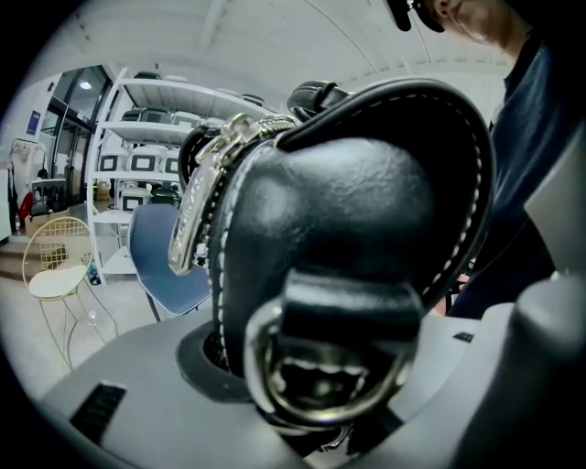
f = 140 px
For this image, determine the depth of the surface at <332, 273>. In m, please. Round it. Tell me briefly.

Relative to the camera, the surface at <332, 273> sits at a depth of 0.07m.

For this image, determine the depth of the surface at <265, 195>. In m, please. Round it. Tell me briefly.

Relative to the camera, the surface at <265, 195> sits at a depth of 0.08m.

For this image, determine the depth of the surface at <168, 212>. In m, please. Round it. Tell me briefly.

Relative to the camera, the surface at <168, 212> sits at a depth of 0.60m.

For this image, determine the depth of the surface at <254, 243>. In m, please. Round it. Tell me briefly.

Relative to the camera, the surface at <254, 243> sits at a depth of 0.08m.

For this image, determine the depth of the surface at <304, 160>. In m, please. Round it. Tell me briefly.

Relative to the camera, the surface at <304, 160> sits at a depth of 0.08m.

